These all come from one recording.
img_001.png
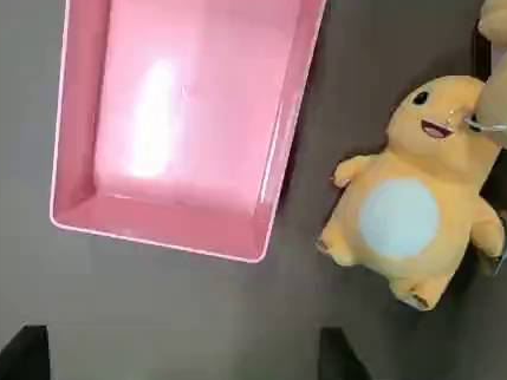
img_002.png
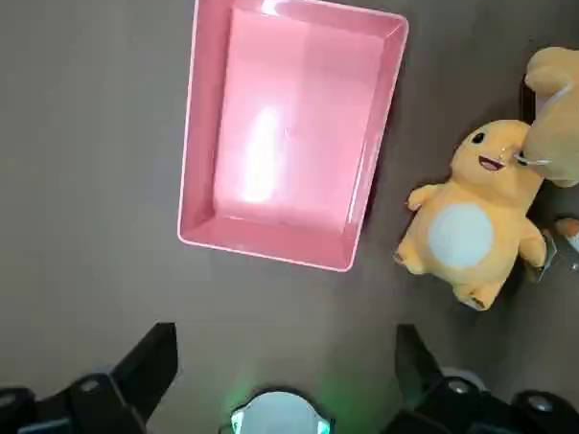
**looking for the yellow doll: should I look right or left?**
right

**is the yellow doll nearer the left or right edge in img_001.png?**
right

